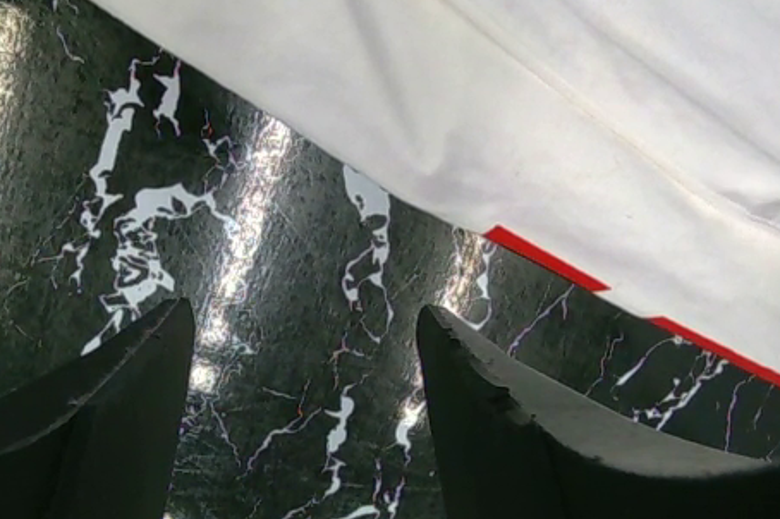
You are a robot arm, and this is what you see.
How far is the white fabric @ (x=576, y=31) from my fingertips, in millimeters?
192 millimeters.
